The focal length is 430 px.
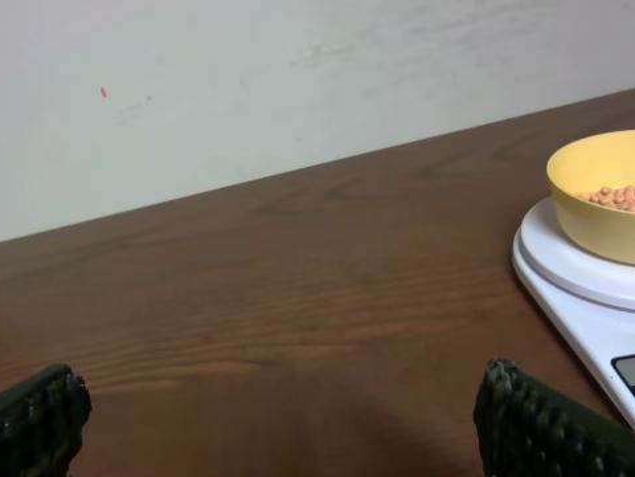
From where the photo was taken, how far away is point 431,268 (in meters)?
0.374

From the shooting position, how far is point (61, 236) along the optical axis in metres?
0.570

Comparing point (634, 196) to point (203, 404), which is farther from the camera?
point (634, 196)

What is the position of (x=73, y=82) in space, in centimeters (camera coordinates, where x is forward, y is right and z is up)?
(50.7, -30.2, 19.3)

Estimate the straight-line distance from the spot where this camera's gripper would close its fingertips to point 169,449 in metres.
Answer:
0.218

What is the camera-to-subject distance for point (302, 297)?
1.219 ft

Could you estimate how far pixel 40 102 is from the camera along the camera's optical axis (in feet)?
1.683

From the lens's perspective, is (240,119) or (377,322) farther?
(240,119)

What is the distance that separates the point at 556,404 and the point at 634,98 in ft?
2.177

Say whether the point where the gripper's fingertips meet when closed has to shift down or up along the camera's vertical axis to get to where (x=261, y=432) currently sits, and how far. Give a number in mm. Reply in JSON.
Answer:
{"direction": "down", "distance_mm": 88}

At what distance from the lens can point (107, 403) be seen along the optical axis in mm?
307

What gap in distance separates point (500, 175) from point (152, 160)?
0.433 metres

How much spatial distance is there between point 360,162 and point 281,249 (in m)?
0.209

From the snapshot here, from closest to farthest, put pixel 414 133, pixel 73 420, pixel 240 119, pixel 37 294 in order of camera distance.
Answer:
pixel 73 420
pixel 37 294
pixel 240 119
pixel 414 133

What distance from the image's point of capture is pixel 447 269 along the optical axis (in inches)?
14.51

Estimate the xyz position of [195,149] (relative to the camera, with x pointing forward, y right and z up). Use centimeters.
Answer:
(57.1, -16.6, 12.1)

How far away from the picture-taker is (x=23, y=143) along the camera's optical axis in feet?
1.754

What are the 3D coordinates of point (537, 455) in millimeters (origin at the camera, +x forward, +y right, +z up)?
(82, 41, -40)

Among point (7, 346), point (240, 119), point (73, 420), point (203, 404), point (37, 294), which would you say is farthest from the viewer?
point (240, 119)

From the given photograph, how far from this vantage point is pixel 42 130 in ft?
1.738

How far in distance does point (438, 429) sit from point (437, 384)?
3.1 centimetres

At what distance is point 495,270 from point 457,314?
60mm

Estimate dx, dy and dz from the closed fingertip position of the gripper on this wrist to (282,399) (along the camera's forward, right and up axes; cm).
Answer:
(19.1, -1.5, -7.4)

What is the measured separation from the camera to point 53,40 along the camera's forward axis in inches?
18.97

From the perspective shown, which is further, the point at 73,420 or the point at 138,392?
the point at 138,392

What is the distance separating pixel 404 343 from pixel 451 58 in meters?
0.410

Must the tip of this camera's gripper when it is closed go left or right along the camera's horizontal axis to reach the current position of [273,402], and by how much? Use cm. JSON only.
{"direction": "left", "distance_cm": 2.1}
